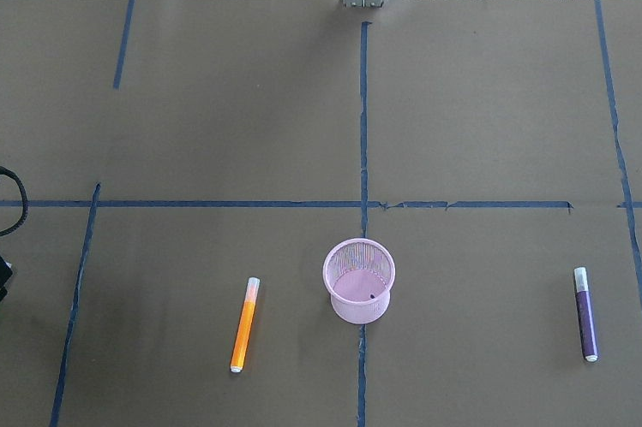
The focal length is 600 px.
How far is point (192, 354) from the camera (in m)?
0.82
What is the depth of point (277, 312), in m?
0.84
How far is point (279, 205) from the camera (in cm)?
89.7
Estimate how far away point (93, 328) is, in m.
0.82
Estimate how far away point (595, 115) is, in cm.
95.8
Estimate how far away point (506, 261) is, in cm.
86.4
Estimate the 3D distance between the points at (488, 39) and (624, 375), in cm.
59.2
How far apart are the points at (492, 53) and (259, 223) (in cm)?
48.3
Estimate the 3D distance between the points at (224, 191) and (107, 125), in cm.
22.4
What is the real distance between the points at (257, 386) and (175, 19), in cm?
65.1
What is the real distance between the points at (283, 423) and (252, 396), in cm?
5.4
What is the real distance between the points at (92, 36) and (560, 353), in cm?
90.8
